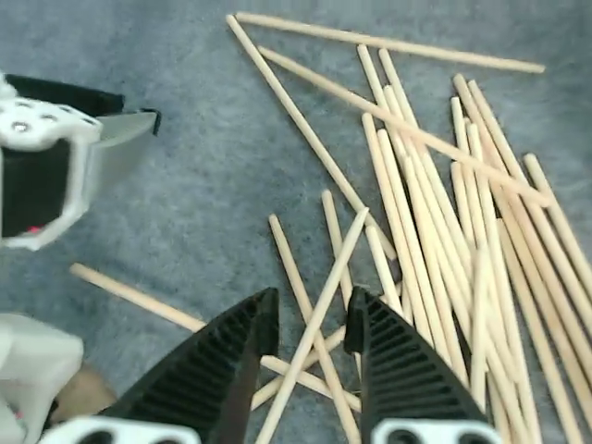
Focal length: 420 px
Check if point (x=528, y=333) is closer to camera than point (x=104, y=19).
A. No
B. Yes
B.
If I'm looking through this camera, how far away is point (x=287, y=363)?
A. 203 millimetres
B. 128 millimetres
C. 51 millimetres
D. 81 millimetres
A.
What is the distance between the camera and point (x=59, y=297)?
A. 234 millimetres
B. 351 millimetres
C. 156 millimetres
A.
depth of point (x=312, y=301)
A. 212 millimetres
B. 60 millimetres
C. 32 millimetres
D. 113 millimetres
A.
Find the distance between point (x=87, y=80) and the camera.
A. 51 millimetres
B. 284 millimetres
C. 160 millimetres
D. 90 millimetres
B.
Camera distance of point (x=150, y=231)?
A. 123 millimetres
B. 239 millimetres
B.
